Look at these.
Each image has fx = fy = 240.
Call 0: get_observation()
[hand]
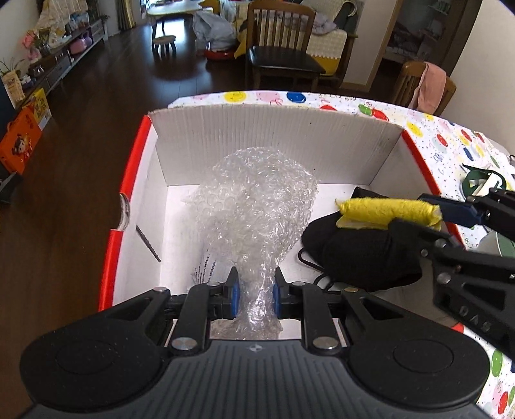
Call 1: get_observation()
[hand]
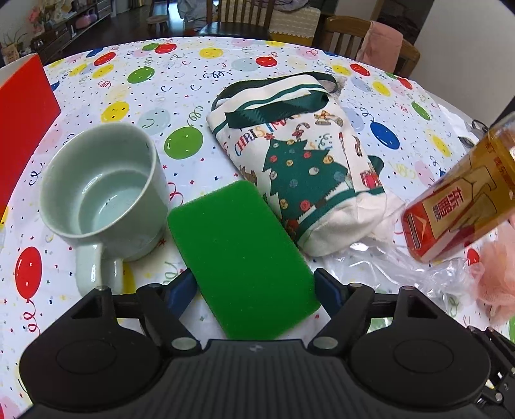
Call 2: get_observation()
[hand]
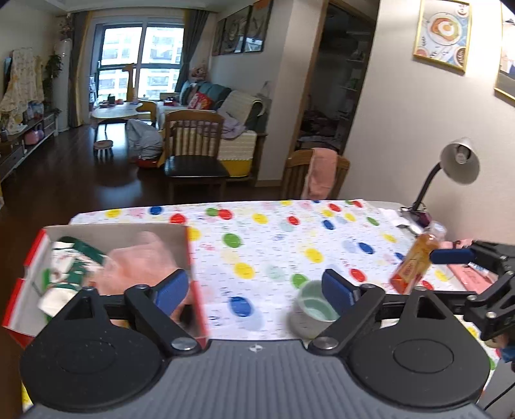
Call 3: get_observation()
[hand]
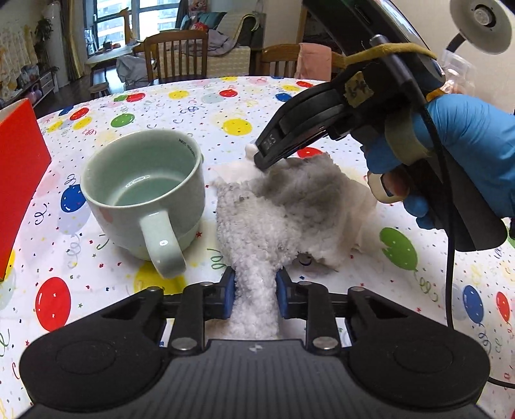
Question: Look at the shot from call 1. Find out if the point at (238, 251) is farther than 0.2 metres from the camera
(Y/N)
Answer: N

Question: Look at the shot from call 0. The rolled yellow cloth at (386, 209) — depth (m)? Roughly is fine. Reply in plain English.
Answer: 0.15 metres.

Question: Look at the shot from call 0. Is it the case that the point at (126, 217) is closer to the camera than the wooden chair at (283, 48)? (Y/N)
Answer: Y

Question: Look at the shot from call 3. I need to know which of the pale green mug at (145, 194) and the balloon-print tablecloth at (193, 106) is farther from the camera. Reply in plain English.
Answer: It would be the balloon-print tablecloth.

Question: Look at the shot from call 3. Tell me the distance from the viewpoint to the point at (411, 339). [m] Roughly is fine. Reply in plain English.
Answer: 0.05 metres, roughly.

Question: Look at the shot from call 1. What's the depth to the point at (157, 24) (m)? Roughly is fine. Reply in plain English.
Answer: Roughly 2.10 metres.

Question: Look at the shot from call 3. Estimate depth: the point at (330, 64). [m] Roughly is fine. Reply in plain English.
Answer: Its depth is about 0.87 metres.

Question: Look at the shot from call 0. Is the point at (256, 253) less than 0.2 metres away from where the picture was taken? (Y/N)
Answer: Y

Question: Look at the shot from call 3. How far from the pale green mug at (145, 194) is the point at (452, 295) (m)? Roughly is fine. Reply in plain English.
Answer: It's about 0.31 metres.

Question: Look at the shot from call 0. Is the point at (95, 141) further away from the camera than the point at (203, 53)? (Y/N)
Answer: N

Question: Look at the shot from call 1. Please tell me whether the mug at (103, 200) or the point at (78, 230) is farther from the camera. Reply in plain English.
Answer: The farther one is the mug at (103, 200).

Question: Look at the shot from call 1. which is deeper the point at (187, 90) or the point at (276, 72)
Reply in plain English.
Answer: The point at (276, 72), by depth.

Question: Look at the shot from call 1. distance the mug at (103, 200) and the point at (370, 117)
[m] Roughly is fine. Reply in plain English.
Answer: Estimated: 0.34 metres.

